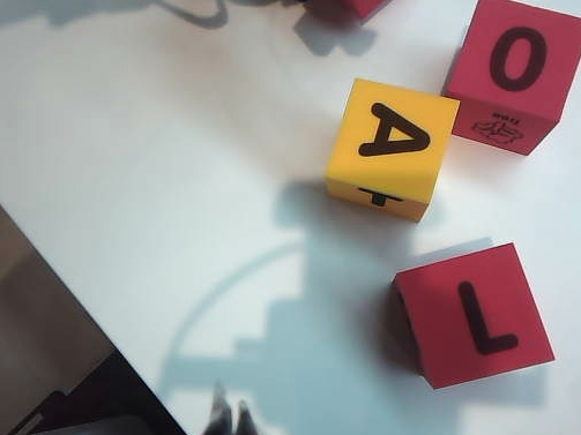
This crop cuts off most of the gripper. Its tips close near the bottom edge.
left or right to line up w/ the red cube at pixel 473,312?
right
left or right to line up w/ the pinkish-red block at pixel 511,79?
right
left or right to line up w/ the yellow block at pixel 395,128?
right
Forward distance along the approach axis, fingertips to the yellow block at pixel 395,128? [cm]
16.6 centimeters
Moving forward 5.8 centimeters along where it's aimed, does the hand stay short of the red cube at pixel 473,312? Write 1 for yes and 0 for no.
1
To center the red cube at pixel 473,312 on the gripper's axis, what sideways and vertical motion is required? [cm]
8.7 centimeters right, 6.8 centimeters down
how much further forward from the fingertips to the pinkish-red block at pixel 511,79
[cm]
17.4 centimeters
